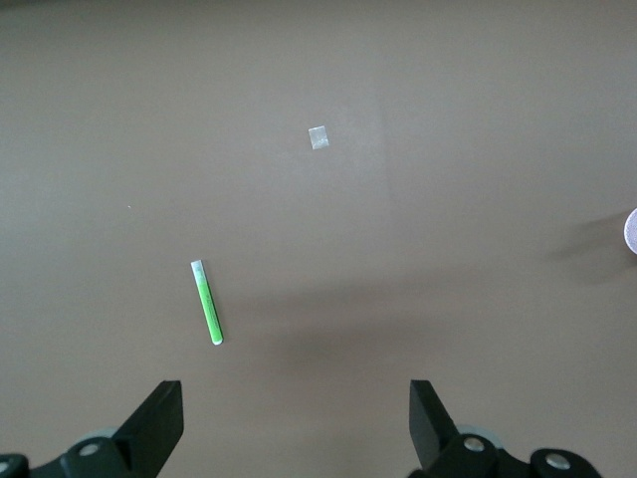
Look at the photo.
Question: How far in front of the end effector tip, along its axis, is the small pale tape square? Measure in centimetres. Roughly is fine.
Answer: 41 cm.

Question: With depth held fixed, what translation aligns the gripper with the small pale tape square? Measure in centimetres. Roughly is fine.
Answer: Right: 1 cm / up: 18 cm.

